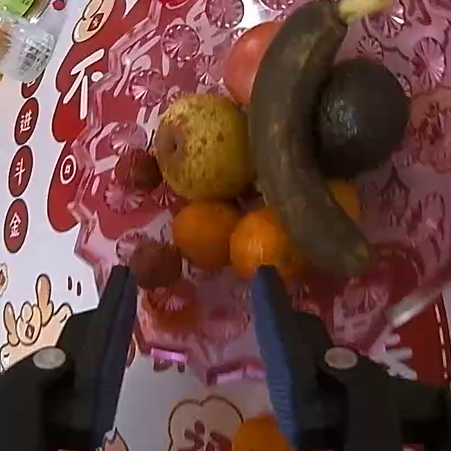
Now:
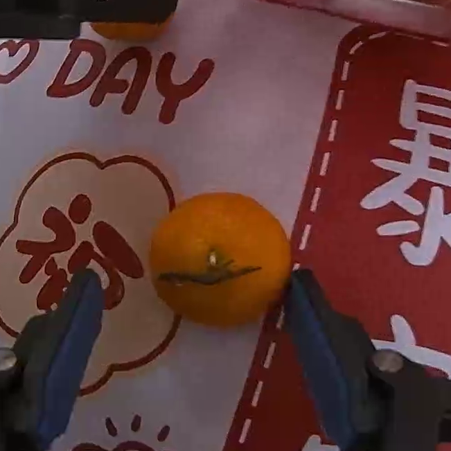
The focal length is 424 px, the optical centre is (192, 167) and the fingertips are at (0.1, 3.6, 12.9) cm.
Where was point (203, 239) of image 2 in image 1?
[260, 436]
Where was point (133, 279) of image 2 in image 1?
out of view
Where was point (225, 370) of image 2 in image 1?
out of view
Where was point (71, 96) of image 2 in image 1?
[167, 369]
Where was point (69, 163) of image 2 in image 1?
[184, 406]
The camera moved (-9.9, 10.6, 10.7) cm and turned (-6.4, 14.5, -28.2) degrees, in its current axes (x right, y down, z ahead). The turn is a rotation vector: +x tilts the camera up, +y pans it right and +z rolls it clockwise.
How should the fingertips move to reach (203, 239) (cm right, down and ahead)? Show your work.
In image 1: (260, 436)
Lens distortion: too large to triangulate
Depth: about 10.8 cm
Right of the camera = (x - centre x) * depth / focal length = (203 - 192) * 10.8 / 424 = 0.3 cm
Down from the camera = (y - centre y) * depth / focal length = (239 - 167) * 10.8 / 424 = 1.8 cm
Offset = (right, down, depth) - fingertips = (0.3, 1.8, 10.8) - (0.1, 3.6, 12.9) = (0.2, -1.8, -2.1) cm
Between the fingers? no
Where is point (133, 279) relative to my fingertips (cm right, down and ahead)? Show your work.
In image 1: out of view, so can't triangulate
Depth: about 14.1 cm
Right of the camera = (x - centre x) * depth / focal length = (133 - 192) * 14.1 / 424 = -2.0 cm
Down from the camera = (y - centre y) * depth / focal length = (279 - 167) * 14.1 / 424 = 3.7 cm
Offset = (right, down, depth) - fingertips = (-2.0, 3.7, 14.1) - (0.1, 3.6, 12.9) = (-2.1, 0.1, 1.2) cm
Between the fingers? maybe
